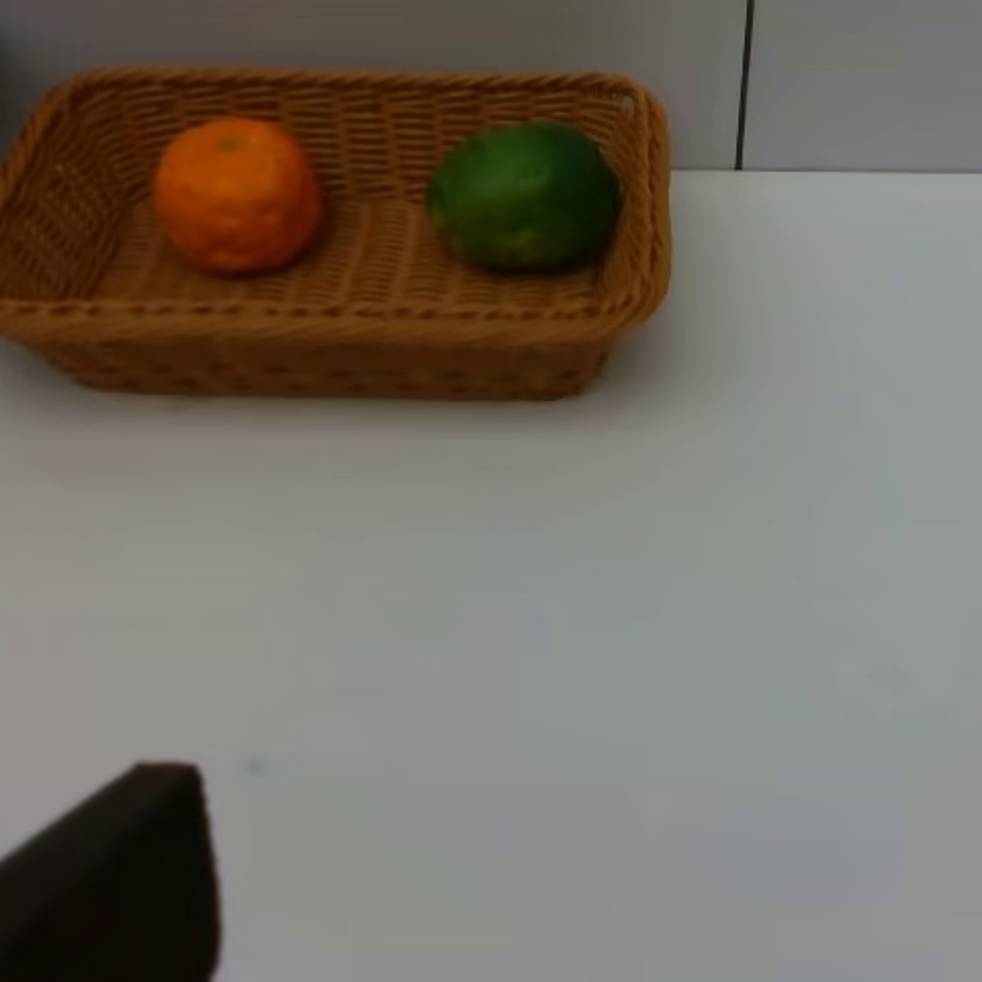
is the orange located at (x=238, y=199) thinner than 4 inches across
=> yes
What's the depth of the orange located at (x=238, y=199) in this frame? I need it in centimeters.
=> 55.6 centimeters
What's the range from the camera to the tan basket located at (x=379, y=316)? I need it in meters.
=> 0.487 meters
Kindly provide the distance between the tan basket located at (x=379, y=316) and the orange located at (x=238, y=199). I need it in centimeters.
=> 12.0 centimeters
